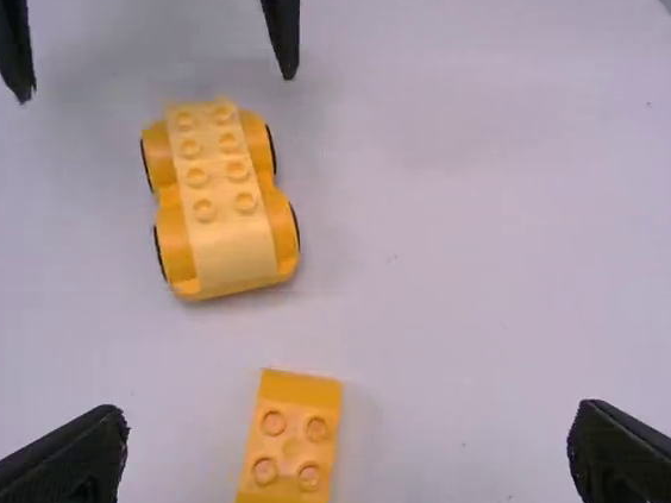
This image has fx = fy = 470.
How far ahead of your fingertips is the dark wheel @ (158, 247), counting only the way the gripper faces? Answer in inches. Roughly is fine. 4
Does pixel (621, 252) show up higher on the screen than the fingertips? yes
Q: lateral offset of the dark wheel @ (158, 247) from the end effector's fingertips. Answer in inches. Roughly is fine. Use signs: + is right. -3
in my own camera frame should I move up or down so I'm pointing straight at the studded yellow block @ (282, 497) down
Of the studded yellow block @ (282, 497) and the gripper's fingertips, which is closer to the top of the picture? the gripper's fingertips
